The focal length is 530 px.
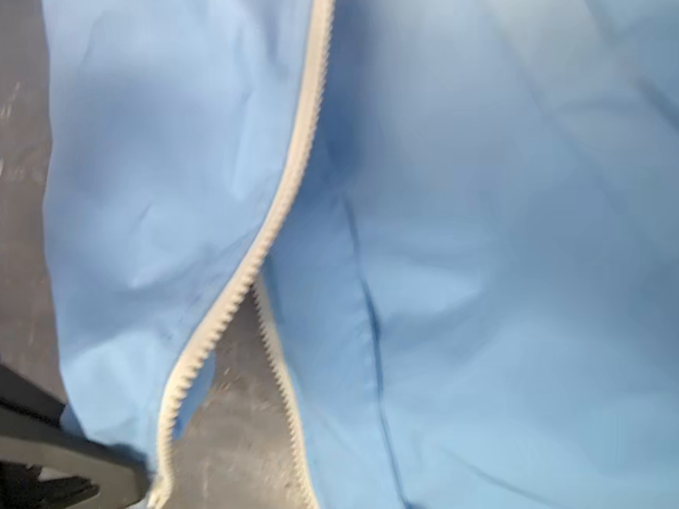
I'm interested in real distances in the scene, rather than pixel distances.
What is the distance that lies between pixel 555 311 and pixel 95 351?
17.3 centimetres

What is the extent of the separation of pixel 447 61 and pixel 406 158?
4.1 centimetres

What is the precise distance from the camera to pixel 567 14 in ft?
0.71

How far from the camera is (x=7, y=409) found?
19.0cm

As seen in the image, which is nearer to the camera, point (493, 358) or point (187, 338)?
point (187, 338)

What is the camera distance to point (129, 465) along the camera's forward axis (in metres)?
0.19

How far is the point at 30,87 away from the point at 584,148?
17.16 inches

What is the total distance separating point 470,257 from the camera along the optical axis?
0.23m

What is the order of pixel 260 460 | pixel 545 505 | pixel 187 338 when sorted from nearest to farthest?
1. pixel 187 338
2. pixel 545 505
3. pixel 260 460

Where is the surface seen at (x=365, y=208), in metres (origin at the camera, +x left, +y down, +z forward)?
(-0.012, -0.021, 0.265)

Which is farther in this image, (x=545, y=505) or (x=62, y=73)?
(x=62, y=73)

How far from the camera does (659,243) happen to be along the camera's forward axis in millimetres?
189

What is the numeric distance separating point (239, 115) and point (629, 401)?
16.7cm

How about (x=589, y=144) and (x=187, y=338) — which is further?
(x=589, y=144)

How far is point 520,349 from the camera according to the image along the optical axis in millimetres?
207

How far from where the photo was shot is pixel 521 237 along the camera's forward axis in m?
0.22

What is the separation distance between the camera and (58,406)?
200 mm

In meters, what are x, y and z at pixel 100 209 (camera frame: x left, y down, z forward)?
(0.102, -0.017, 0.219)

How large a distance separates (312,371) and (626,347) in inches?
5.52

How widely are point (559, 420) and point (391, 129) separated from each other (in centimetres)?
13.7

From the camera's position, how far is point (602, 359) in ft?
0.62

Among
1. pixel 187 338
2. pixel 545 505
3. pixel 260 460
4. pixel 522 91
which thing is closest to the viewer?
pixel 187 338

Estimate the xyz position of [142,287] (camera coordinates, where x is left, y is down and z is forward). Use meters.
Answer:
(0.078, 0.013, 0.203)
